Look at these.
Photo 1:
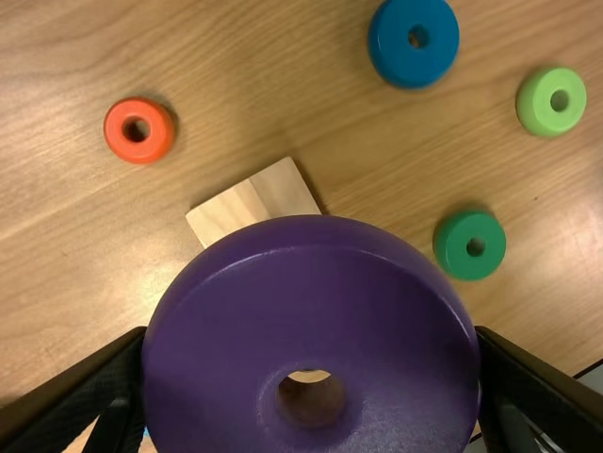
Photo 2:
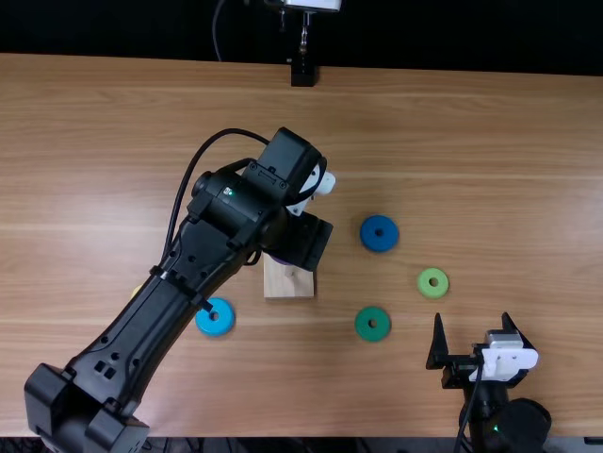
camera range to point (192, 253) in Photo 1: 10.8 in.
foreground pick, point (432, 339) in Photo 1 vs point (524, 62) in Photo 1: Point (432, 339) in Photo 1.
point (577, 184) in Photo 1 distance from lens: 12.7 in.
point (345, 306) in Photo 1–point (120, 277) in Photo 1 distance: 9.6 in.
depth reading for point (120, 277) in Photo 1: 10.5 in.
